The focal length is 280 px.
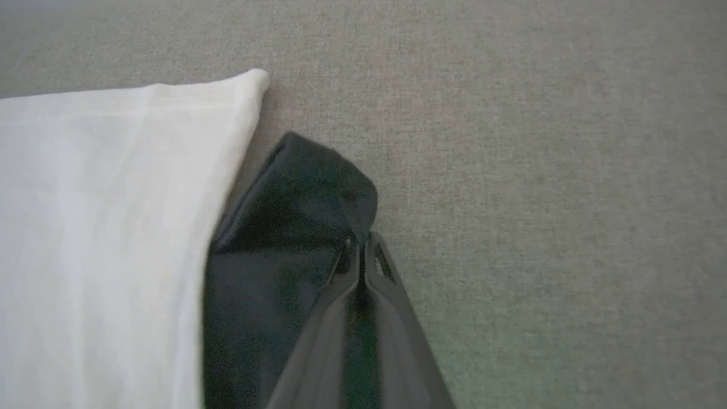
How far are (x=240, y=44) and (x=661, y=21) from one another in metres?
0.233

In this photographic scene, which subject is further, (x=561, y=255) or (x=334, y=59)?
(x=334, y=59)

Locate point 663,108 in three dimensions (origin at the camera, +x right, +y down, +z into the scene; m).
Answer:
(0.147, -0.046, 0.129)

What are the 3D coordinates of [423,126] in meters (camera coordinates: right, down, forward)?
(0.030, -0.037, 0.139)

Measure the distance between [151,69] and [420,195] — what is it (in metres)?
0.168

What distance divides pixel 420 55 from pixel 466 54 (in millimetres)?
24

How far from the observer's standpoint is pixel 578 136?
132 millimetres

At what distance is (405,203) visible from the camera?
130 millimetres

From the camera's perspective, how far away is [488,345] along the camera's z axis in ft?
0.372

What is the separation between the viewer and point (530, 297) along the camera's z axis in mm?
116

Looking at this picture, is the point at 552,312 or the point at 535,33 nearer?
the point at 552,312

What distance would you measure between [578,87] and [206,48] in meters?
0.201

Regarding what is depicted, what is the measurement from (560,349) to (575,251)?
0.134ft

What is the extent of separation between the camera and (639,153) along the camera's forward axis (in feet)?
0.413

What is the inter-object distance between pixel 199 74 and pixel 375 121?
4.03 inches

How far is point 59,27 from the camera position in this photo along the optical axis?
0.575ft

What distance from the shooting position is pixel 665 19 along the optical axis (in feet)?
0.463

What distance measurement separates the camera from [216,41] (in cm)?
15.8

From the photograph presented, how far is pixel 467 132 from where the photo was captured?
13.6cm

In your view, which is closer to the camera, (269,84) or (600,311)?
(600,311)

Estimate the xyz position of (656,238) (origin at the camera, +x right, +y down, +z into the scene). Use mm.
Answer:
(127, 15, 116)
